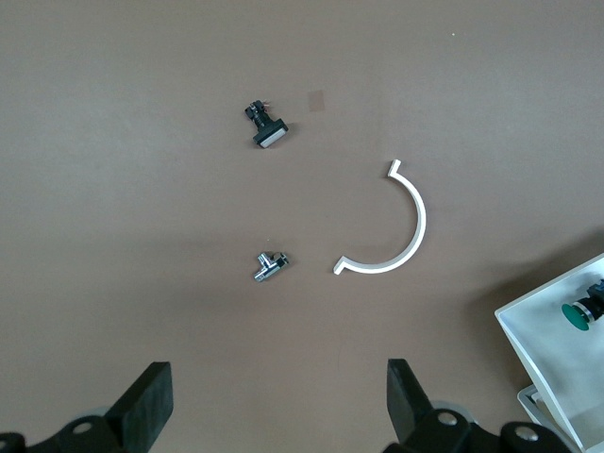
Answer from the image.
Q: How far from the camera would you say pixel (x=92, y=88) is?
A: ~561 mm.
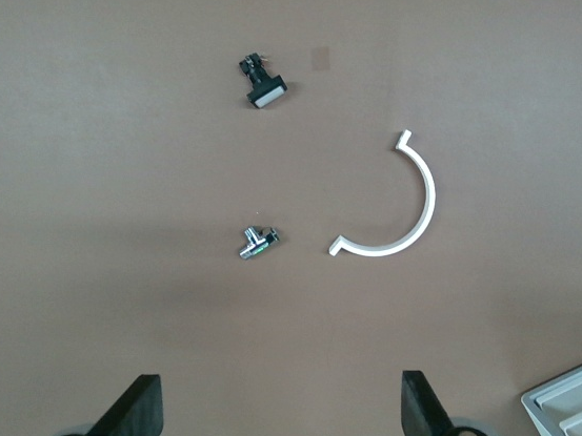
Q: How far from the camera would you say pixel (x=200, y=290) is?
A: ~600 mm.
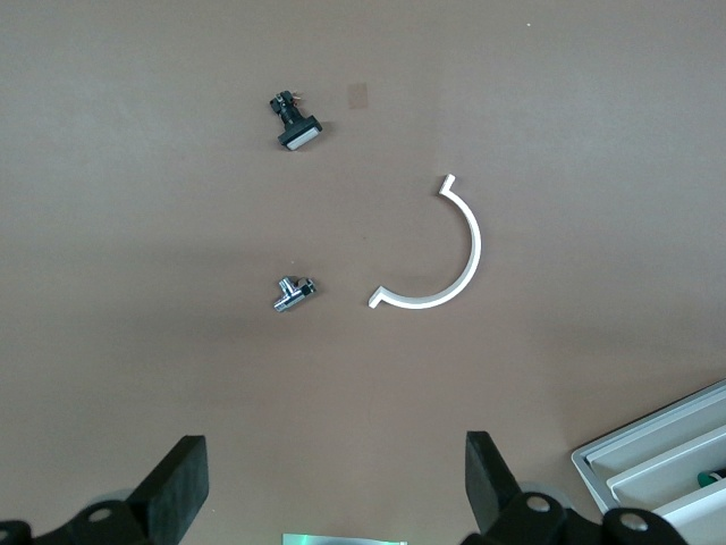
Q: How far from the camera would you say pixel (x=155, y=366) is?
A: ~619 mm.
